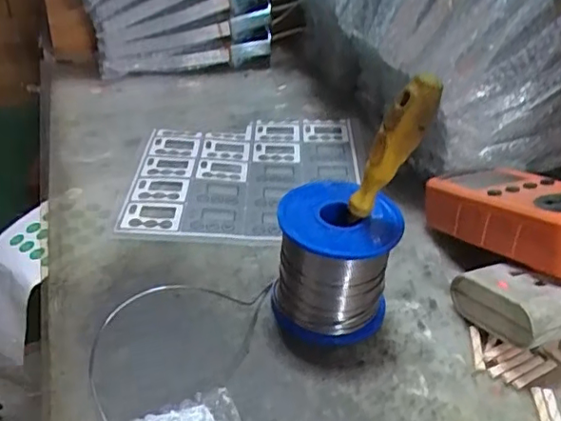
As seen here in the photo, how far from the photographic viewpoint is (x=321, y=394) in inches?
11.27

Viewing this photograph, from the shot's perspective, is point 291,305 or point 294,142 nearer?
point 291,305

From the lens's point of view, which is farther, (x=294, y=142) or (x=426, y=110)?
(x=294, y=142)

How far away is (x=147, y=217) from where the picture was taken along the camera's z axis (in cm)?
39.7

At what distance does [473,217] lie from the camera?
353 mm

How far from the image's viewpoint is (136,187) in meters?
0.428

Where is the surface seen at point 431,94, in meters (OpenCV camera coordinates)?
(0.068, -0.052, 0.261)

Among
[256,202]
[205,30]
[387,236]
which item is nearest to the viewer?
[387,236]

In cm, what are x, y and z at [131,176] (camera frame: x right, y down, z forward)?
(-11.4, -2.6, 44.3)

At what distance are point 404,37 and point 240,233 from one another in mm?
174

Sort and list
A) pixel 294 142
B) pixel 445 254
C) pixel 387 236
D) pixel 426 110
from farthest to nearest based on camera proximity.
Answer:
pixel 294 142, pixel 445 254, pixel 387 236, pixel 426 110

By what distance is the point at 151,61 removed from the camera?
620 millimetres

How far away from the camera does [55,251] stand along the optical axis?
365mm

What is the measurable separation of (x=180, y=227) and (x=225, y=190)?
0.054 metres

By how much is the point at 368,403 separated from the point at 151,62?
45.9cm

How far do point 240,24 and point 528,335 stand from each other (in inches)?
17.94

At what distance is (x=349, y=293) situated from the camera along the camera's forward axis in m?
0.306

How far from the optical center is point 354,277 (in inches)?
11.81

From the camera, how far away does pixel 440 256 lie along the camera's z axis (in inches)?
15.04

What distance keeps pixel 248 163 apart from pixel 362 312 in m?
0.194

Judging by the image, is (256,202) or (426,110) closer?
(426,110)

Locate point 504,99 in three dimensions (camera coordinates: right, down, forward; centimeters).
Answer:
(16.0, -7.9, 41.2)

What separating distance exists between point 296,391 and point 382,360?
52 mm
